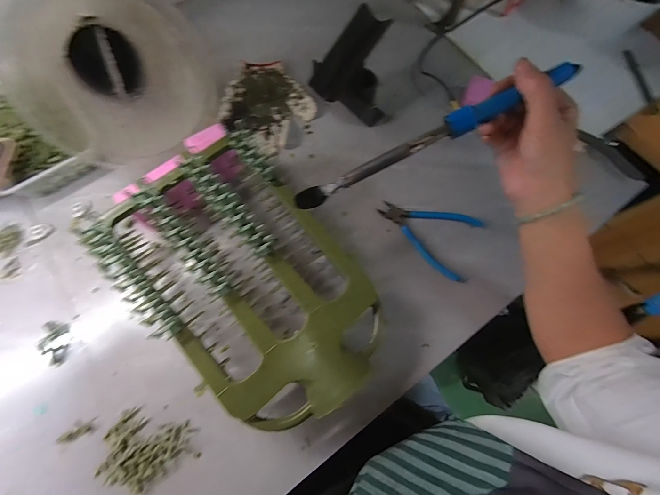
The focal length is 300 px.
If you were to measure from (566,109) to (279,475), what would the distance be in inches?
18.41

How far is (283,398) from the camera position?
358 millimetres

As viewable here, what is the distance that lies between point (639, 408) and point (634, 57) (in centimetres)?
72.2

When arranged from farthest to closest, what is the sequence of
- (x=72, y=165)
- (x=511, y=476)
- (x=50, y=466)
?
(x=72, y=165), (x=50, y=466), (x=511, y=476)

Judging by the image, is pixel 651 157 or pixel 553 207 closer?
pixel 553 207

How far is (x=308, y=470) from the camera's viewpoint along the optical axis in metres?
0.328

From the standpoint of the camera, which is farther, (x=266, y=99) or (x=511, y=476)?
(x=266, y=99)

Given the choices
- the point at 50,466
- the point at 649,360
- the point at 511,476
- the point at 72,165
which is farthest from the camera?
the point at 72,165

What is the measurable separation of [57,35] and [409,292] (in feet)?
1.845

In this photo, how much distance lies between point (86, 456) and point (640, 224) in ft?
3.034

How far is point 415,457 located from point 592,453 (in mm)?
150

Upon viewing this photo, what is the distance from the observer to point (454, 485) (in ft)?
0.896

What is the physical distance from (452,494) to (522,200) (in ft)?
0.965

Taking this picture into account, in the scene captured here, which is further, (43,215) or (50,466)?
(43,215)

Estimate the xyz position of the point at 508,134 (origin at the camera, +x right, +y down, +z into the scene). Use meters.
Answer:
(0.193, -0.123, 0.319)

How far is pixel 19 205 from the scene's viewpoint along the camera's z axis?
1.425 ft

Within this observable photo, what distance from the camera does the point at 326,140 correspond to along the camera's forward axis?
49.0 centimetres

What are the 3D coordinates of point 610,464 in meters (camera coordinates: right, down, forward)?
(0.207, 0.160, 0.217)

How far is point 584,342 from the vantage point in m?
0.307

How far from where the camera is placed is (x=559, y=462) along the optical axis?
9.72 inches

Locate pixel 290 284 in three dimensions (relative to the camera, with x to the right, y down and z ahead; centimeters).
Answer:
(-4.5, 4.2, 33.9)

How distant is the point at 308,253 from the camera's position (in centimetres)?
41.5

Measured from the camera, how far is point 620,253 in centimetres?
63.0
